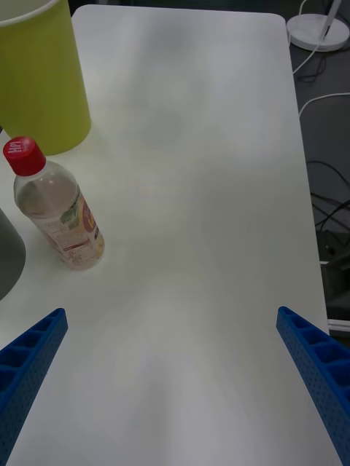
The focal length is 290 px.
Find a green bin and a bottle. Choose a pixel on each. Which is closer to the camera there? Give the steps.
Green bin: at (44, 80), depth ≈ 42.3 cm
Bottle: at (57, 206), depth ≈ 29.8 cm
Comparison: 29.8 < 42.3
Closer to the camera: bottle
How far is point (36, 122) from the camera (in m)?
0.473
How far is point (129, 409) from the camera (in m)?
0.333
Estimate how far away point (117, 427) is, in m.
0.325
